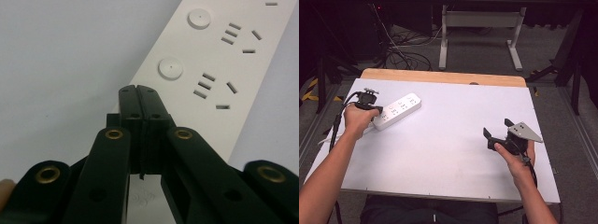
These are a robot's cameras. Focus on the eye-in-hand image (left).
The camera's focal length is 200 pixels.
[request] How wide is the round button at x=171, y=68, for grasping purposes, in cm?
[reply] 1.5 cm
